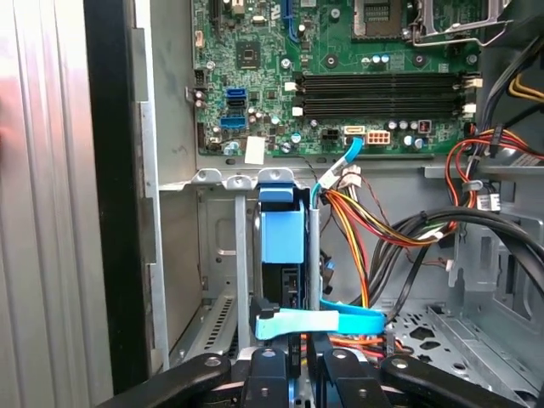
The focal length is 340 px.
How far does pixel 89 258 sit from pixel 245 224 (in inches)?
9.89

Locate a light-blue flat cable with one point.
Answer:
(323, 321)

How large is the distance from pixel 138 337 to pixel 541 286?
0.225m

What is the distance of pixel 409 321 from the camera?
1.001 ft

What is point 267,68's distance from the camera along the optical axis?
11.68 inches

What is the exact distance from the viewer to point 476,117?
0.295m

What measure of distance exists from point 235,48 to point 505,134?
23.3cm

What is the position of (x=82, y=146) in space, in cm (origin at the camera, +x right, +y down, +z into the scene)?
(-19.0, -6.2, 33.4)

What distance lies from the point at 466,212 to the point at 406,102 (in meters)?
0.109

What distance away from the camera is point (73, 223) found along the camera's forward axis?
345 mm

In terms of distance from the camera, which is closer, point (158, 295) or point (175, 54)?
point (158, 295)

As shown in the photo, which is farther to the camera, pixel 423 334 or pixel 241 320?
pixel 423 334

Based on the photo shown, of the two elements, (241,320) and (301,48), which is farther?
(301,48)

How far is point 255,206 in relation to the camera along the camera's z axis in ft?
0.583

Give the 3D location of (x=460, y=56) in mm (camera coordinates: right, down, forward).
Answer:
(162, -130, 285)

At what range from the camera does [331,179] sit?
0.254 metres

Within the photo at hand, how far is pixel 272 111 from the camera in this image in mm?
300

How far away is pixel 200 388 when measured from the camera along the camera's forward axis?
95mm

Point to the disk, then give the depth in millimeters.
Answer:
(282, 237), 171 millimeters
